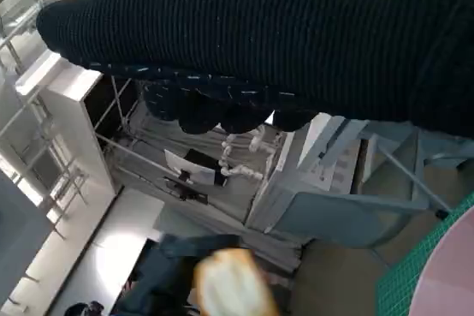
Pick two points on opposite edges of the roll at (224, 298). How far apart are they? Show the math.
Real size ≈ 4.1 cm
Edge pixels: (199, 309), (267, 282)
Apparent size = √((267 - 199)² + (309 - 282)²) = 73 px
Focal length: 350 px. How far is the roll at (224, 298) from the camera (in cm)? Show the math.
Distance = focal length · real size / apparent size = 350 · 4.1 / 73 = 19.7 cm
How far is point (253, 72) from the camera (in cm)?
7.5
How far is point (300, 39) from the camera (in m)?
0.068
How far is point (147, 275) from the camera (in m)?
0.219
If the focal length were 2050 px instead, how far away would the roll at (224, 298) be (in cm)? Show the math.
Distance = focal length · real size / apparent size = 2050 · 4.1 / 73 = 115.1 cm
